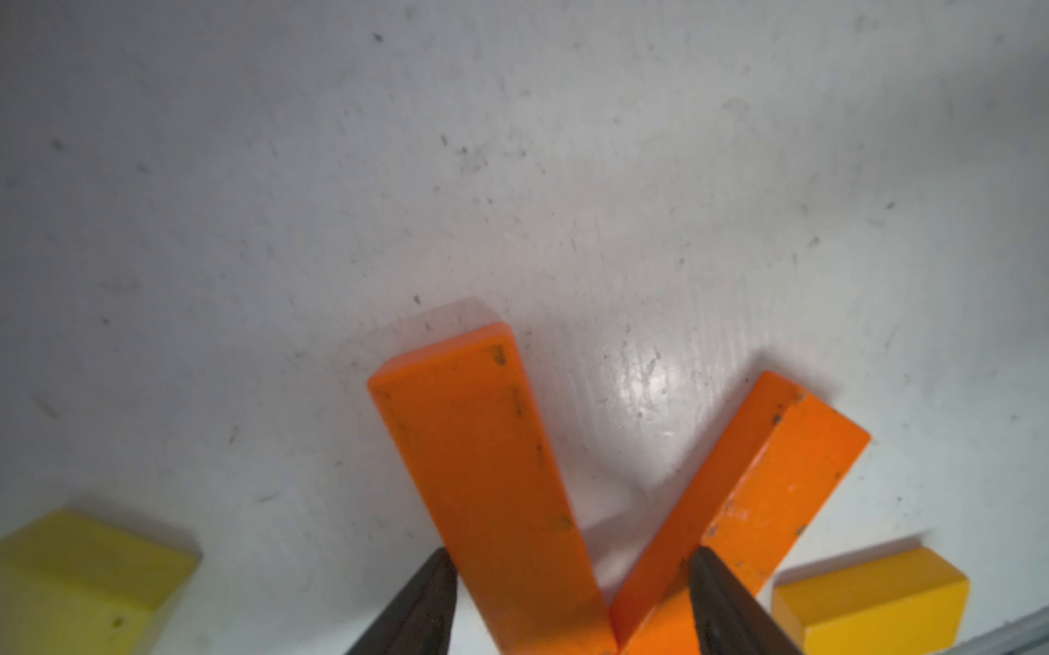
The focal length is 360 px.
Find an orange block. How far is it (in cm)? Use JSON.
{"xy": [453, 399], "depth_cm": 7.2}
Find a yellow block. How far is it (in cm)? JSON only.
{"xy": [887, 606], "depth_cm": 11.4}
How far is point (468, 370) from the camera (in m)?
0.071
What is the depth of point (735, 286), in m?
0.090
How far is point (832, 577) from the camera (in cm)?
12.1
